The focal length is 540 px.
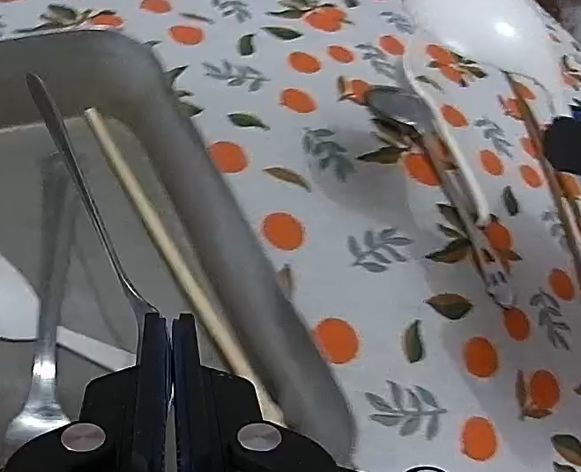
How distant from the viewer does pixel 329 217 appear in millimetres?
267

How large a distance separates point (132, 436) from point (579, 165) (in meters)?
0.159

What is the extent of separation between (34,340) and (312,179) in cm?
15.8

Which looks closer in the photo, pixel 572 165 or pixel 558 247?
pixel 572 165

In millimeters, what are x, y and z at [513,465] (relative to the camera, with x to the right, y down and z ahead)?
(107, 104, 219)

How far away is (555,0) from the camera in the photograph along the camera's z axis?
119.0cm

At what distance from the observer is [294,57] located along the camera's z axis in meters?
0.337

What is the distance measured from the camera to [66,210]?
0.219 m

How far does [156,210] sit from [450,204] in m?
0.165

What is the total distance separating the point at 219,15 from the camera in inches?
13.56

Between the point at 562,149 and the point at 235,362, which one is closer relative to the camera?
the point at 562,149

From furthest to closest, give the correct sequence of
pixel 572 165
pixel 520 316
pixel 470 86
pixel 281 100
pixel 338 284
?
1. pixel 470 86
2. pixel 281 100
3. pixel 520 316
4. pixel 338 284
5. pixel 572 165

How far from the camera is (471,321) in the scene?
0.844 ft

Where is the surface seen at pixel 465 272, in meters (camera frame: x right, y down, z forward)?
(0.093, 0.020, 0.274)

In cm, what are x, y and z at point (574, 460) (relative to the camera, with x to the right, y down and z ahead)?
(14.8, 11.2, 22.9)

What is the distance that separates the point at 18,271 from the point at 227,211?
8.8 cm

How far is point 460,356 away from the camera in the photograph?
0.798 ft

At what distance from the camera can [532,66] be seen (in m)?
0.168

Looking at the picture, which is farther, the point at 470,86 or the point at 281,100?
the point at 470,86

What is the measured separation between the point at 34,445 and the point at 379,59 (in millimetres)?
348

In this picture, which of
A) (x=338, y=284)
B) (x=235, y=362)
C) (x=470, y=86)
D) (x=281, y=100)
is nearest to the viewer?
(x=235, y=362)

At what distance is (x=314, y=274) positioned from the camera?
24.4 centimetres

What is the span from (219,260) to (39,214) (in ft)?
0.266
